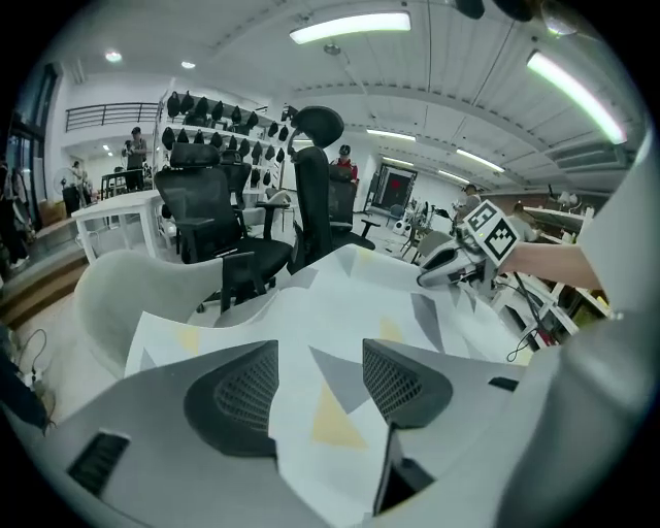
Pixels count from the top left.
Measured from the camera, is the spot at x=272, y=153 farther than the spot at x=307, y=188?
Yes

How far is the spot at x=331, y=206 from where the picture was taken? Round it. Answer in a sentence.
The camera is 1.6m from the spot at x=331, y=206.

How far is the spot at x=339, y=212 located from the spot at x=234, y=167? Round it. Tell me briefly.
Best guess: 1.4m.

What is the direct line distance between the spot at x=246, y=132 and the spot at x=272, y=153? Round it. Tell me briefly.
Roughly 0.6m.

